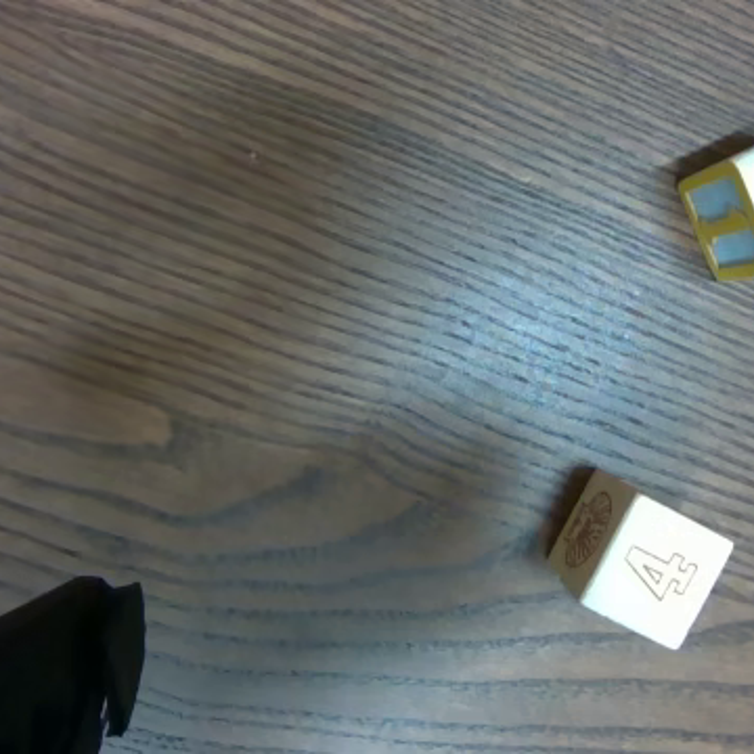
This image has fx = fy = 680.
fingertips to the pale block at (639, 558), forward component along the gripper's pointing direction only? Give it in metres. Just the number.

0.057

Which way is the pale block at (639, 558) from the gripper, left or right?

right

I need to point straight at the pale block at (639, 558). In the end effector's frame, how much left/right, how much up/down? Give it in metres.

0.045 right, 0.038 down

